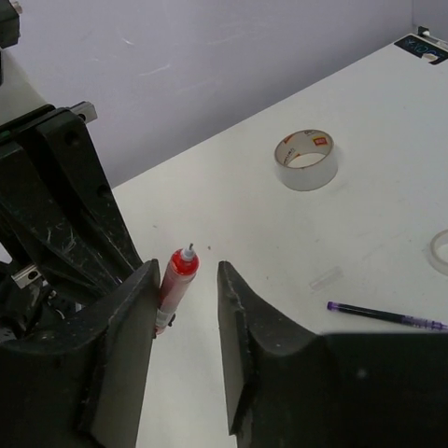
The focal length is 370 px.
(1) Tell me if the tape roll at <308, 177> is further right than the fingers. Reply YES or NO.
Solution: YES
(2) Should the hand be moved left or right to match up with the dark pen?
Solution: Right!
(3) if the hand moves 7.3in straight ahead, does it still fall short of the dark pen
Reply YES or NO.
Solution: NO
